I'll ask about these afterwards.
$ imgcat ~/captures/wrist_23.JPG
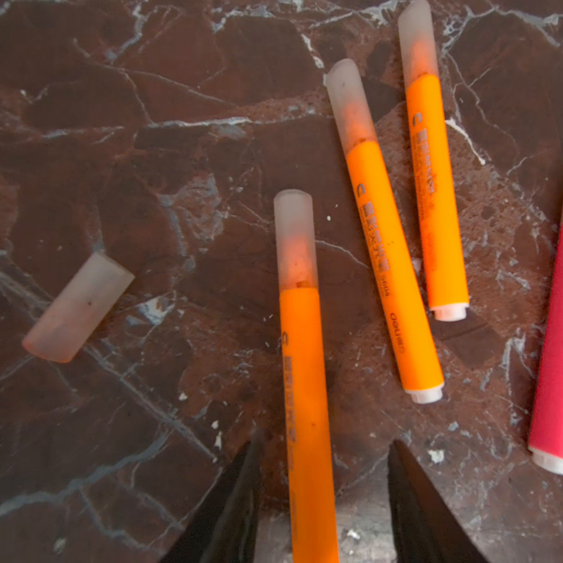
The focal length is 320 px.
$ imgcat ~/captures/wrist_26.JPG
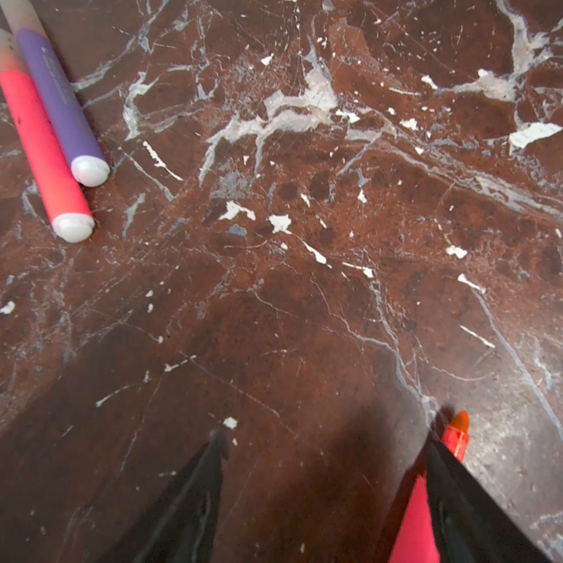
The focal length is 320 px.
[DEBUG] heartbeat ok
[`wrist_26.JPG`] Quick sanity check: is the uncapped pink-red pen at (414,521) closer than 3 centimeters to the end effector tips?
no
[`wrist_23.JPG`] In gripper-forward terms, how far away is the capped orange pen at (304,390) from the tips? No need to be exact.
about 2 centimeters
